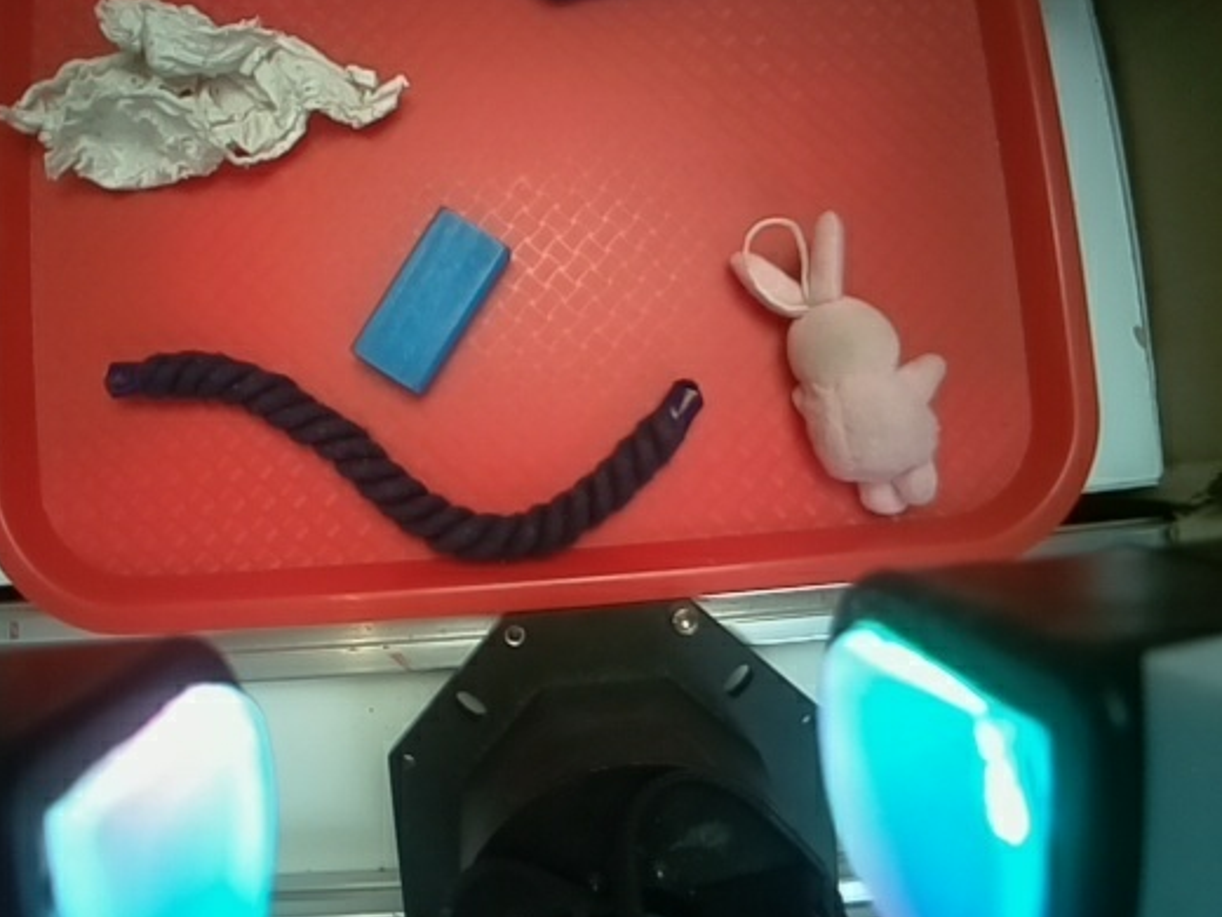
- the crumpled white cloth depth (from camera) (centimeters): 28
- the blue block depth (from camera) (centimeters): 27
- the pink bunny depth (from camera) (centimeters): 26
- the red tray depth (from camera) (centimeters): 28
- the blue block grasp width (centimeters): 3
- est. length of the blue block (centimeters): 6
